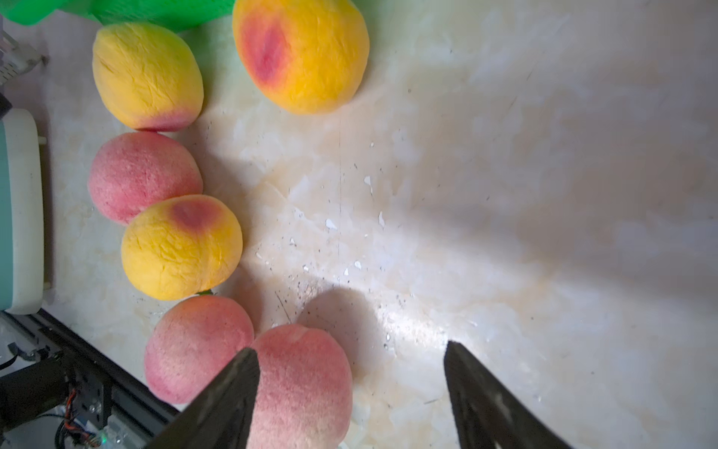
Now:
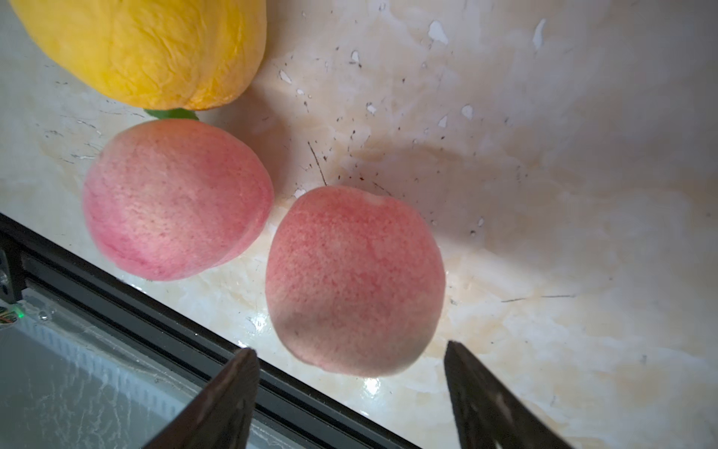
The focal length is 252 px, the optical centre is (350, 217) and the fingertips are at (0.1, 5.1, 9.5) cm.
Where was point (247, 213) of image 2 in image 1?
[230, 352]
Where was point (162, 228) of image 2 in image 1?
[178, 370]
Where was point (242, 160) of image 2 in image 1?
[227, 317]
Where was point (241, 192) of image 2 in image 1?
[225, 339]
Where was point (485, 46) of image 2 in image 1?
[356, 229]
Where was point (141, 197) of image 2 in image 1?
[169, 353]
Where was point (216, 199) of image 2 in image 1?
[209, 347]
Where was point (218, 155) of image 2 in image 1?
[213, 318]
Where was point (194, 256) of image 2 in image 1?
[196, 386]
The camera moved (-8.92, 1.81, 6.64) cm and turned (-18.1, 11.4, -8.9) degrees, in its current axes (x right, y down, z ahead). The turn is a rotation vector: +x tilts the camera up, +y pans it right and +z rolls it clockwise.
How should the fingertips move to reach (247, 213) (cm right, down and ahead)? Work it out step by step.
Same point in image 1: (230, 352)
Lens distortion: small
With the camera's turn undone = (230, 352) rotated by (18.1, -11.4, 8.9) degrees = (164, 249)
Disparity in x = 164 − 247 = -83 px
Pixels from centre = 164 − 350 = -186 px
Depth = (focal length × move right − pixels from centre × move ahead) / disparity = (252 × (-8.92) − (-186) × 6.64) / (-83) = (-2247.84 − (-1235.04)) / (-83) = -1012.8 / (-83) = 12.2 cm
Right of the camera = (x − centre x) × depth / focal length = (247 − 350) × 12.2 / 252 = -5.0 cm
Down from the camera = (y − centre y) × depth / focal length = (213 − 217) × 12.2 / 252 = -0.2 cm
From the fingertips = (right, down, depth) − fingertips = (-5.0, -0.2, 12.2) − (0.1, 5.1, 9.5) = (-5.1, -5.3, 2.7) cm
Is that point where the fingertips would close? no
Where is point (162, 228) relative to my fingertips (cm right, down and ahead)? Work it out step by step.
Same point in image 1: (178, 370)
Lens distortion: small
With the camera's turn undone = (178, 370) rotated by (18.1, -11.4, 8.9) degrees = (103, 260)
Disparity in x = 103 − 162 = -59 px
Pixels from centre = 103 − 350 = -247 px
Depth = (focal length × move right − pixels from centre × move ahead) / disparity = (252 × (-8.92) − (-247) × 6.64) / (-59) = (-2247.84 − (-1640.08)) / (-59) = -607.76 / (-59) = 10.3 cm
Right of the camera = (x − centre x) × depth / focal length = (162 − 350) × 10.3 / 252 = -7.7 cm
Down from the camera = (y − centre y) × depth / focal length = (228 − 217) × 10.3 / 252 = 0.4 cm
From the fingertips = (right, down, depth) − fingertips = (-7.7, 0.4, 10.3) − (0.1, 5.1, 9.5) = (-7.8, -4.7, 0.8) cm
Is that point where the fingertips would close? no
